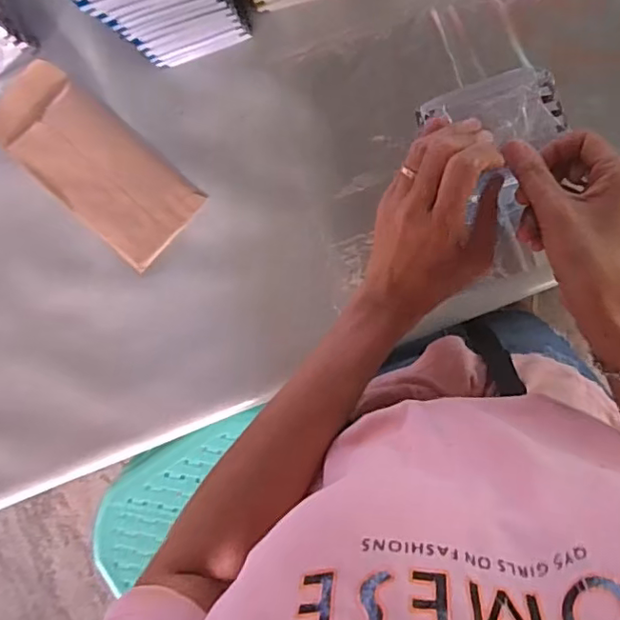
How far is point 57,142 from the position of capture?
0.52m

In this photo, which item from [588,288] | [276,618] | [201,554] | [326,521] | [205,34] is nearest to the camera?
[276,618]

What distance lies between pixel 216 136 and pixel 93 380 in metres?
0.24

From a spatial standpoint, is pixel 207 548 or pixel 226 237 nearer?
pixel 207 548

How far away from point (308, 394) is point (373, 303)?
0.07 meters

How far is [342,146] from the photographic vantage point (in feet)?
1.60

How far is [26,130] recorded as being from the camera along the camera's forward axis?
0.52 m

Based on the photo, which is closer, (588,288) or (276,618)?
(276,618)

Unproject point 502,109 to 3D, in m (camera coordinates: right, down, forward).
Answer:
(0.131, -0.137, 0.344)

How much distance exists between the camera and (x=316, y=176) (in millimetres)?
495

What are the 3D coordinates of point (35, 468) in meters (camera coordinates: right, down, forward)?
(-0.233, 0.133, 0.560)

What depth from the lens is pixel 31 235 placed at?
0.53 meters

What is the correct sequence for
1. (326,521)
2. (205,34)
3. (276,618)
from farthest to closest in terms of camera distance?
(205,34), (326,521), (276,618)

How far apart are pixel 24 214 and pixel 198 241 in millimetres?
152

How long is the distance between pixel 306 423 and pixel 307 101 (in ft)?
0.93

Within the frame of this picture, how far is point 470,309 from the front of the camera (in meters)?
0.48

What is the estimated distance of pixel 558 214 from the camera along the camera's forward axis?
1.015 feet

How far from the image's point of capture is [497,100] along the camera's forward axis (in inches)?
13.60

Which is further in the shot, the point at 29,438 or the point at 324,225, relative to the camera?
the point at 29,438

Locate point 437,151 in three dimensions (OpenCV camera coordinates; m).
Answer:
(0.078, -0.097, 0.317)

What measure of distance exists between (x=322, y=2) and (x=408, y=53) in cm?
9.0

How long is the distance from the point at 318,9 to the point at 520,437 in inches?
15.84

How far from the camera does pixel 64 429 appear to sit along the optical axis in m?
0.55
